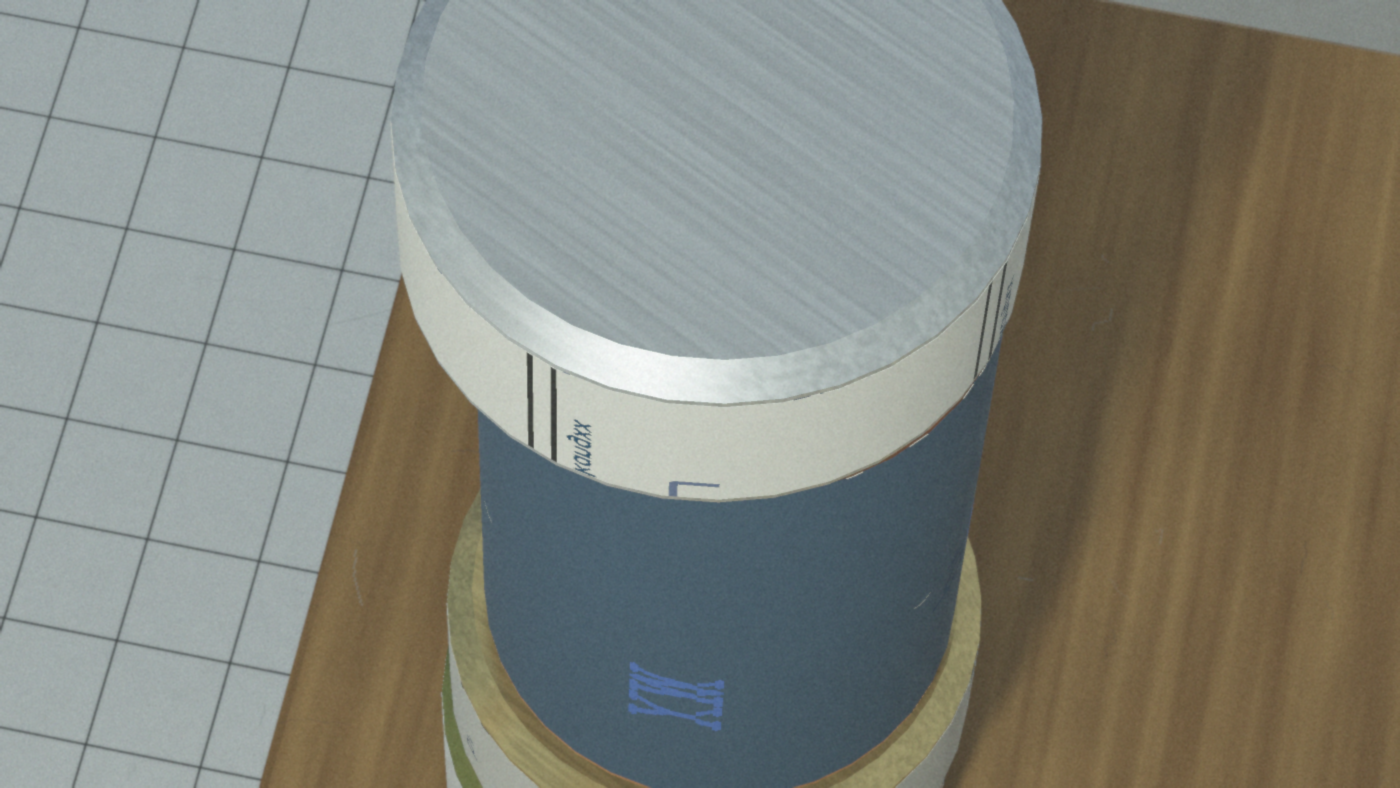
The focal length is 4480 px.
What depth does the camera see the can near (714, 225) at? Give it in inches. 22.5
Which lies at a shorter distance from the camera: the surface at (181, 657) or the surface at (603, 28)? surface at (603, 28)
Would the surface at (986, 437) be farther from the viewpoint than the surface at (625, 728)? Yes or no? Yes
Next, the distance between the surface at (986, 437) and the surface at (495, 735). Give it in inches. 5.5
What distance separates the surface at (895, 405) from the camera? Give it in inches. 22.8
Let me check the distance from the surface at (603, 28) to the can near (714, 225). Give it in inches. 1.3
Okay, the surface at (495, 735) versus the surface at (927, 165): which one's closer to the camera? surface at (927, 165)
If you stretched a string from the surface at (181, 657) straight to the surface at (625, 728), how long would it be? Give it in inches. 35.0
